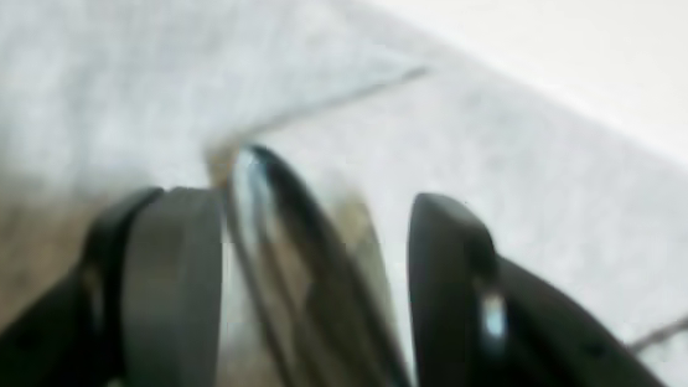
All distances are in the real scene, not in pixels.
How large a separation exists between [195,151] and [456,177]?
2.59 inches

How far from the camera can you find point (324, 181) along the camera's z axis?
166 millimetres

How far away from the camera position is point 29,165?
16.5 centimetres

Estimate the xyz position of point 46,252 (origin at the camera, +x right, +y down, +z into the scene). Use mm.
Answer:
(-68, 13, 151)

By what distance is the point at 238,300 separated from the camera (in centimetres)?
15.0

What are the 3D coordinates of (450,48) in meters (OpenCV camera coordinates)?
(0.026, -0.035, 0.181)

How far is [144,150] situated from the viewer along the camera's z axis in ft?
0.562

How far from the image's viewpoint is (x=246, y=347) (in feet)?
0.487

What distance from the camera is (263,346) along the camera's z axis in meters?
0.149

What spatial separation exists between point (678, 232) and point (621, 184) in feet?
0.062

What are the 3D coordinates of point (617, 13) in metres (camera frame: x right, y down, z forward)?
(0.069, -0.045, 0.185)

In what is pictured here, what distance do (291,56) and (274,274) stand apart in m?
0.058

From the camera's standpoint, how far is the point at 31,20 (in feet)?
0.571

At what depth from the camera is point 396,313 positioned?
0.151 m

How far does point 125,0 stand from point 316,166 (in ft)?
0.212

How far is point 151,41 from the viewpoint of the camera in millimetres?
176

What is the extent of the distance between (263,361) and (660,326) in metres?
0.100

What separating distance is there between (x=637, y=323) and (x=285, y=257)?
0.091 metres
